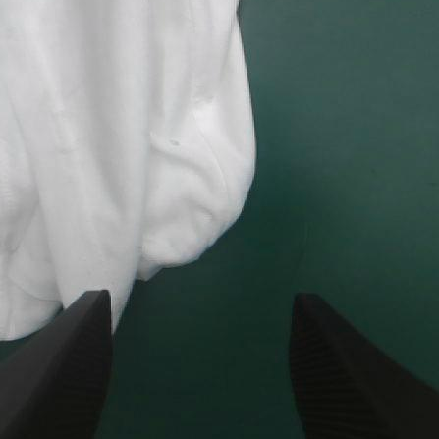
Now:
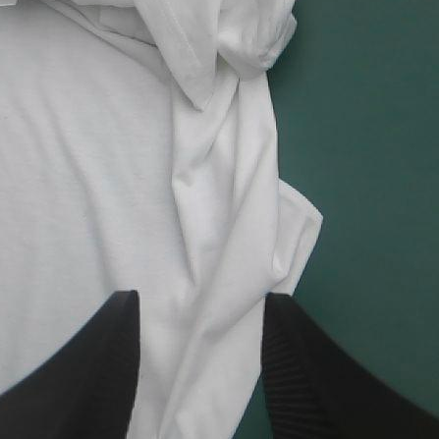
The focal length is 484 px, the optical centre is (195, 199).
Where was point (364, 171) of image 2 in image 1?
out of view
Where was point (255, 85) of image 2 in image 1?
out of view
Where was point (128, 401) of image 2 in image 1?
on the gripper
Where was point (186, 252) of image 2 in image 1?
out of view
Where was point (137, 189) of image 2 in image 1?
out of view
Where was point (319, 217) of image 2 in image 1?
out of view
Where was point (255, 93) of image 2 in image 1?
out of view
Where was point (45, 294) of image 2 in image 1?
out of view
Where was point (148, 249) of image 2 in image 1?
out of view
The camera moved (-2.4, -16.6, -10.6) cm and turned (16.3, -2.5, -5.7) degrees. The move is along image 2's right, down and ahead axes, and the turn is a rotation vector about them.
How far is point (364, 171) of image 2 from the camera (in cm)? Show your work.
Match in image 1: out of view, so can't triangulate
Depth by eye ≈ 33.5 cm
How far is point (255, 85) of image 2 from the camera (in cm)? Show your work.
Match in image 1: out of view, so can't triangulate
Depth by eye ≈ 34.6 cm
